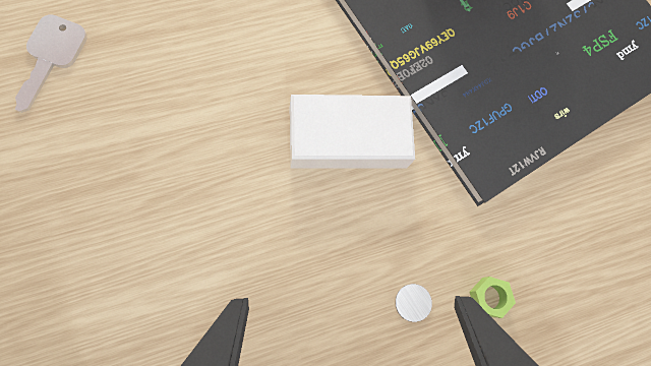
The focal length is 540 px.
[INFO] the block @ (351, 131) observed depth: 28.5 centimetres
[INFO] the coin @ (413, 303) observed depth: 28.8 centimetres
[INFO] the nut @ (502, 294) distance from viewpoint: 29.1 centimetres
